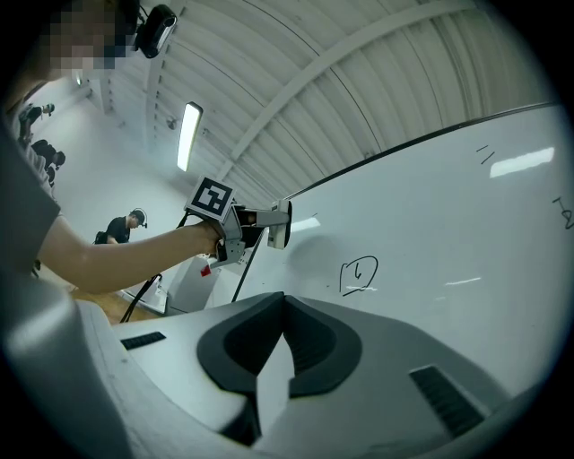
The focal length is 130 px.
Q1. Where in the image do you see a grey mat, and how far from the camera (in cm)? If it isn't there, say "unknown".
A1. unknown

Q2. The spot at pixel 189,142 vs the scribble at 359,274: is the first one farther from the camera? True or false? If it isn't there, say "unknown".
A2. true

